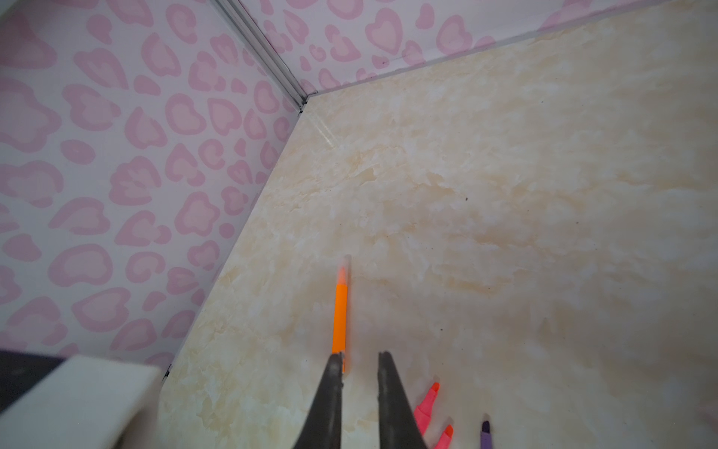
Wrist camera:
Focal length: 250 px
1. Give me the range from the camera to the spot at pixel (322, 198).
43.7cm, roughly.
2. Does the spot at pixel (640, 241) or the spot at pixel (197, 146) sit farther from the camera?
Looks like the spot at pixel (197, 146).
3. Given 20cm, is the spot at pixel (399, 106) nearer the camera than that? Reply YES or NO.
NO
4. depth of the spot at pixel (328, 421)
6.4cm from the camera.
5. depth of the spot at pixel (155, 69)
Its depth is about 45.5cm.
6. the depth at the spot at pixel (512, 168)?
28.9cm from the camera.
